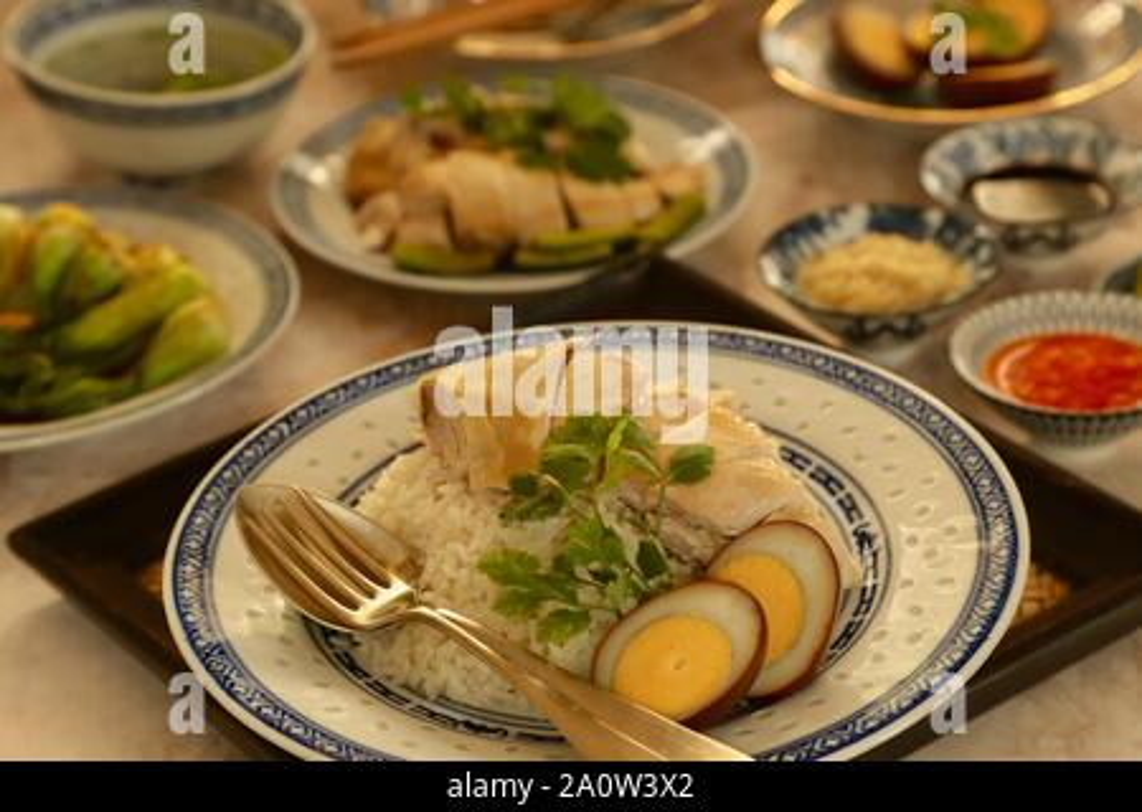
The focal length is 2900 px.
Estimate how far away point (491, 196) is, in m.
1.148
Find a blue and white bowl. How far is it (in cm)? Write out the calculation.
Position in the image: (876, 222)
Endpoints: (760, 262), (998, 260)
Size in the image = sqrt((998 - 760)^2 + (262 - 260)^2) = 238 px
Actual size: about 9.1 cm
Depth = focal length * actual size / size in the image = 2900 * 9.1 / 238 = 110.9 cm
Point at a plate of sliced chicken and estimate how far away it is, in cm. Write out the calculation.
Position in the image: (615, 544)
Endpoints: (166, 567), (1026, 529)
Size in the image = sqrt((1026 - 166)^2 + (567 - 529)^2) = 861 px
Actual size: about 25.6 cm
Depth = focal length * actual size / size in the image = 2900 * 25.6 / 861 = 86.2 cm
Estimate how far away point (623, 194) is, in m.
1.156
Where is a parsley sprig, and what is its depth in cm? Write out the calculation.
Position in the image: (590, 526)
Endpoints: (536, 638), (643, 430)
Size in the image = sqrt((643 - 536)^2 + (638 - 430)^2) = 234 px
Actual size: about 6.9 cm
Depth = focal length * actual size / size in the image = 2900 * 6.9 / 234 = 85.5 cm
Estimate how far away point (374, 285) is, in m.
1.164
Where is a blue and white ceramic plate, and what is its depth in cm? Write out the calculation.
Position in the image: (826, 432)
Endpoints: (171, 600), (1023, 531)
Size in the image = sqrt((1023 - 171)^2 + (600 - 531)^2) = 855 px
Actual size: about 25.6 cm
Depth = focal length * actual size / size in the image = 2900 * 25.6 / 855 = 86.8 cm
